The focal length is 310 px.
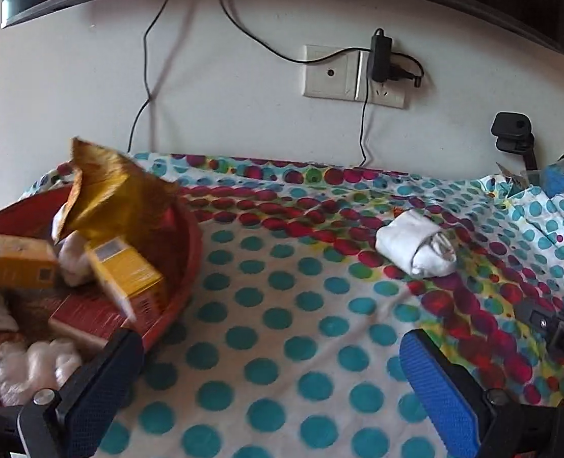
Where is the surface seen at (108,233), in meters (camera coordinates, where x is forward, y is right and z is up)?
(0.237, -0.147, -0.003)

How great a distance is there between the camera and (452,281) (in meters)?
0.281

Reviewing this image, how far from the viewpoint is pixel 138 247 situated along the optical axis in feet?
0.861

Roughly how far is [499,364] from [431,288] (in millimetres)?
103

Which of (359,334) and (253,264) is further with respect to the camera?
(253,264)

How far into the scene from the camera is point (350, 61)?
43.1 cm

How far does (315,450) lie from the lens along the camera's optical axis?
15.2 centimetres

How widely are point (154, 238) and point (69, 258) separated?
8.9cm

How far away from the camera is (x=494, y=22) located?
0.337 m

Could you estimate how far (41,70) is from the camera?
413 mm

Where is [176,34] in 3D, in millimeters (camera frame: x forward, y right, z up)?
(410, -166, 312)

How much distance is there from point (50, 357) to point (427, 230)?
32.3cm

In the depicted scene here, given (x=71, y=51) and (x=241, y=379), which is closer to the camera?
(x=241, y=379)

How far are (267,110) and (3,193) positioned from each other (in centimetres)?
68.7

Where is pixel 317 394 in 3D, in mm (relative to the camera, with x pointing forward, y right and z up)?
(187, 24, -109)

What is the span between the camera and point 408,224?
0.965 ft

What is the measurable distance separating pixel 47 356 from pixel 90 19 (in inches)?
21.12

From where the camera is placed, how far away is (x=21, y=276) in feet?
0.670

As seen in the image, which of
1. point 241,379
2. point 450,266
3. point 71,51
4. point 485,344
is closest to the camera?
point 241,379

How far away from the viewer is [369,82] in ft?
1.464

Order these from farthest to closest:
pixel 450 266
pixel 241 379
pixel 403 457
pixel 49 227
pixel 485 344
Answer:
1. pixel 49 227
2. pixel 450 266
3. pixel 485 344
4. pixel 241 379
5. pixel 403 457

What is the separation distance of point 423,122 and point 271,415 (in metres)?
0.504

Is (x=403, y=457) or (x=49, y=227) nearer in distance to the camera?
(x=403, y=457)
